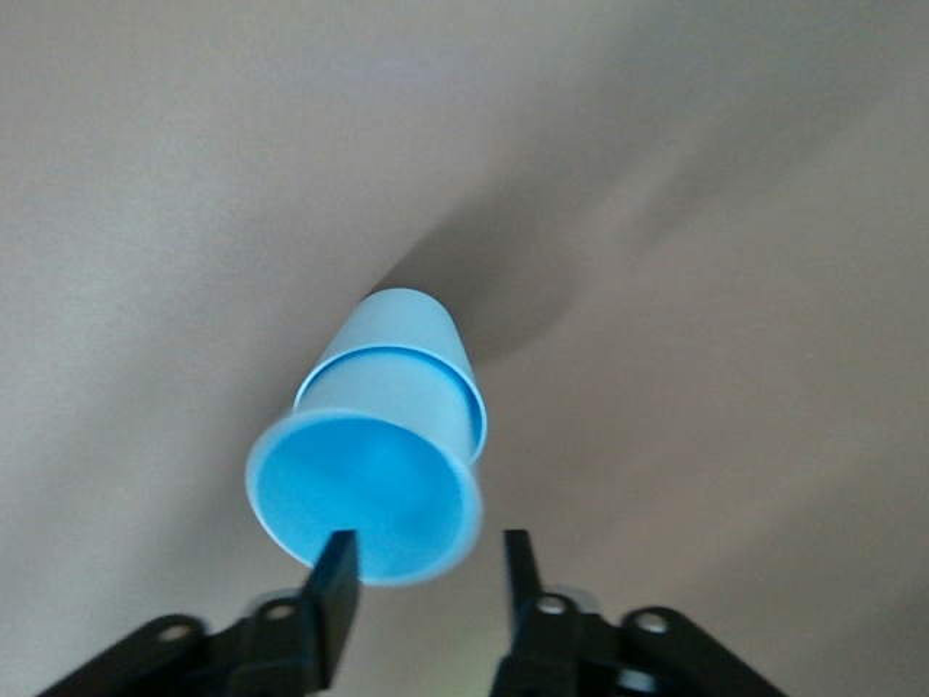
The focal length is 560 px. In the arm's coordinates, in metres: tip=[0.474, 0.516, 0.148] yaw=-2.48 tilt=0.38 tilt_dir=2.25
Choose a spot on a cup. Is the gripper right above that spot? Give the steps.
Cup: pixel (369, 436)
Spot straight below the gripper: (434, 487)
Error right in the image ≈ -0.025 m
Error up in the image ≈ 0.003 m
Image right, in the arm's axes = (cos(yaw), sin(yaw)) = (cos(-2.48), sin(-2.48)) = (-0.789, -0.614)
Image up, in the arm's axes = (-sin(yaw), cos(yaw)) = (0.614, -0.789)
Move = error right × image right + error up × image up = -0.025 × (-0.789, -0.614) + 0.003 × (0.614, -0.789) = (0.022, 0.013) m
New position = tip + move = (0.474, 0.516) + (0.022, 0.013) = (0.496, 0.529) m
Distance to move = √(0.022² + 0.013²) = 0.026 m
Lined up (within 0.02 m)? 0.026 ≥ 0.02, so no
